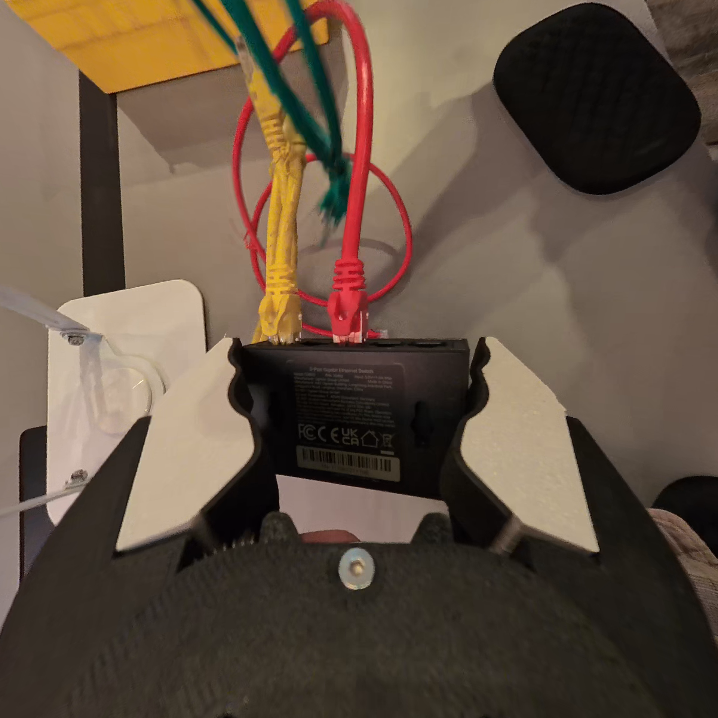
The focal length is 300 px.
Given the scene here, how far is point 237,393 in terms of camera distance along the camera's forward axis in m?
0.095

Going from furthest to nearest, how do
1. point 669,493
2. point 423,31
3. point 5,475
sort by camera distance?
point 423,31 > point 5,475 > point 669,493

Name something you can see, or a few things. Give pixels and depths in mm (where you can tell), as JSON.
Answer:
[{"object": "red cord", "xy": [347, 307]}, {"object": "yellow cord", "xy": [281, 310]}, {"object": "black ethernet switch", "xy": [350, 412], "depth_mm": 105}, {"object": "green cord", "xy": [291, 107]}, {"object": "clear clamp", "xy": [116, 372]}]

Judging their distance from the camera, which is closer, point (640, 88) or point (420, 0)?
point (640, 88)

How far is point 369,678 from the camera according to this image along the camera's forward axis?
3.9 centimetres

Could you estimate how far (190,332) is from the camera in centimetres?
29.4

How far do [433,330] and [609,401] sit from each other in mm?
156

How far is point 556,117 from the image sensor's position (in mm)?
273

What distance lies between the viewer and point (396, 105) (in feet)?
1.023

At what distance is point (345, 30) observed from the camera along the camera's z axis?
330 millimetres

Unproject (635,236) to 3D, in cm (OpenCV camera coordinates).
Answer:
(24.7, -10.9, 26.8)

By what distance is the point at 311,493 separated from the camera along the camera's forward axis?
0.264 metres

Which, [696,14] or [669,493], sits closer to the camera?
[669,493]

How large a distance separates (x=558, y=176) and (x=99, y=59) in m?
0.477

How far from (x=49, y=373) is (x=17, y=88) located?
1.193 feet

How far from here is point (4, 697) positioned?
0.040 m

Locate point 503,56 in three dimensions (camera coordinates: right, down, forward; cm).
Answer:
(14.0, -29.5, 29.3)

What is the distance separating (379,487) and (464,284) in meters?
0.223
